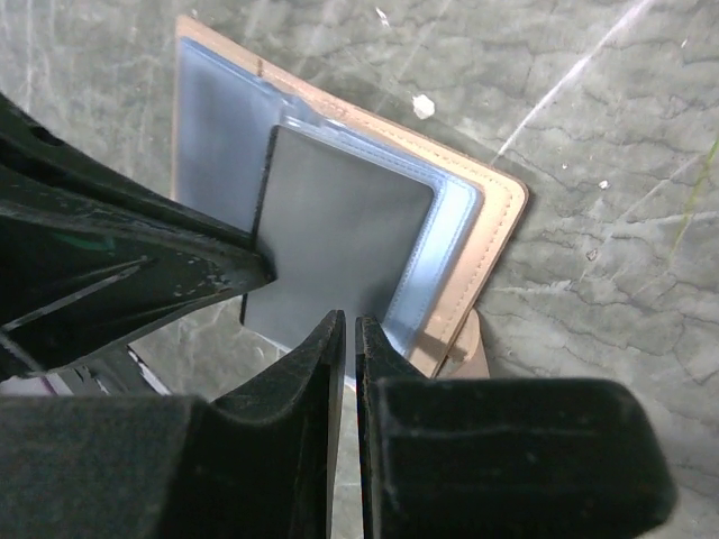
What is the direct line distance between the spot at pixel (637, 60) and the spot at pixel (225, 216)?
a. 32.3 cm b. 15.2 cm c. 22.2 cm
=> b. 15.2 cm
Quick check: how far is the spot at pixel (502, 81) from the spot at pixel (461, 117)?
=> 1.5 cm
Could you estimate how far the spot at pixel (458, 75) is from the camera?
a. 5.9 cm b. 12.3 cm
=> b. 12.3 cm
